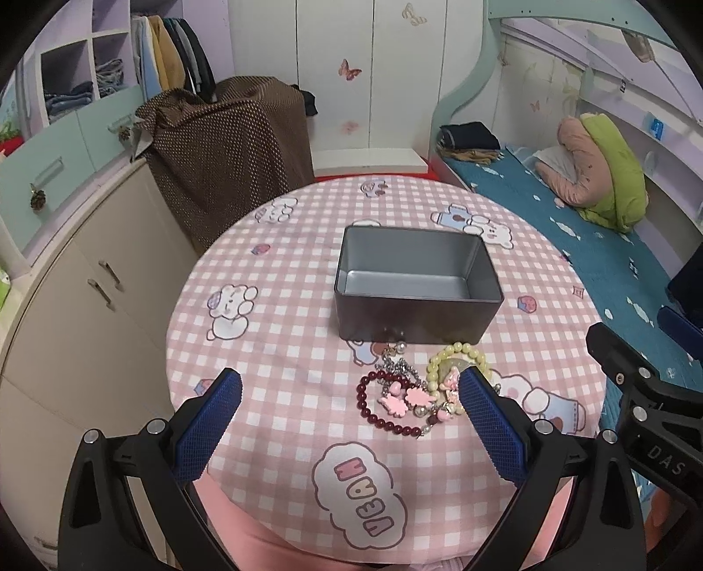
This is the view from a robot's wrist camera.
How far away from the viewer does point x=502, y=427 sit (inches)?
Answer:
2.7
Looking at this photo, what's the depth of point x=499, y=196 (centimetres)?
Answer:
103.3
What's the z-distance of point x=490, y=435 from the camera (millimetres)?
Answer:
76
